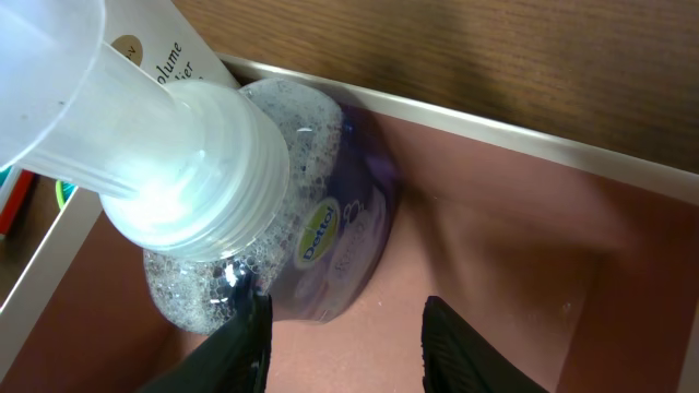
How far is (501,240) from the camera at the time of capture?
6.72 inches

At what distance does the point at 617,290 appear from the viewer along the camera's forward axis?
131 mm

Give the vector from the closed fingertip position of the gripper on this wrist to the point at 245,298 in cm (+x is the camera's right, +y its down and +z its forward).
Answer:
(-2.7, -0.7, 0.1)

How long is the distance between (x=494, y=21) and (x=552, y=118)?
0.07 meters

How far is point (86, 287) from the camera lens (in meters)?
0.15

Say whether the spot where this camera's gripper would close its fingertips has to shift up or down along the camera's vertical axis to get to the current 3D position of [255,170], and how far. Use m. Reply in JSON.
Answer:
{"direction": "up", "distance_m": 0.040}

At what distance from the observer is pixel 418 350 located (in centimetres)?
16.7

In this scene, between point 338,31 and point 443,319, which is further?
point 338,31

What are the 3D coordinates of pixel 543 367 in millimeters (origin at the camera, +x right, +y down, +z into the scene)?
(85, 74, 151)

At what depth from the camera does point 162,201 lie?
7.4cm

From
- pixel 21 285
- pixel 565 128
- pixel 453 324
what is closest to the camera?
pixel 453 324

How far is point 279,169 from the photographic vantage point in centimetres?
8.8

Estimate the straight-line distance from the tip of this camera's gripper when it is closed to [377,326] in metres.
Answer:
0.09

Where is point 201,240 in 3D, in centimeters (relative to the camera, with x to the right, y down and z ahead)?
(-3.2, 1.0, 7.9)

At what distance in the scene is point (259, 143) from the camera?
0.269 feet

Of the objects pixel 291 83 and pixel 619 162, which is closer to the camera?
pixel 619 162

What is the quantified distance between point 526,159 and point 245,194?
84 millimetres

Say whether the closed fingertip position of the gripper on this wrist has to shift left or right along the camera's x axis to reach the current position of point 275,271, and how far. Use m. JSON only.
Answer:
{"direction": "left", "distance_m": 0.019}

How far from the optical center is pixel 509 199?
0.15 meters

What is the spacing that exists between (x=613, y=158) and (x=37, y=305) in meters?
0.20

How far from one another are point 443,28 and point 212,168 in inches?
7.59

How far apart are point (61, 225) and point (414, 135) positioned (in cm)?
13.6

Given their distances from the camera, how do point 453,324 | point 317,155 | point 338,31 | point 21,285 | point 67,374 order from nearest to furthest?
point 453,324
point 317,155
point 21,285
point 67,374
point 338,31

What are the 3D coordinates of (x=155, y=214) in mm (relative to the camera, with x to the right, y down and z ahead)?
(-41, 4, 75)

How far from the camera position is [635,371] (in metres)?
0.10

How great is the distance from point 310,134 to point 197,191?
1.52 inches

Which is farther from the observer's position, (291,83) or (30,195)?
(30,195)
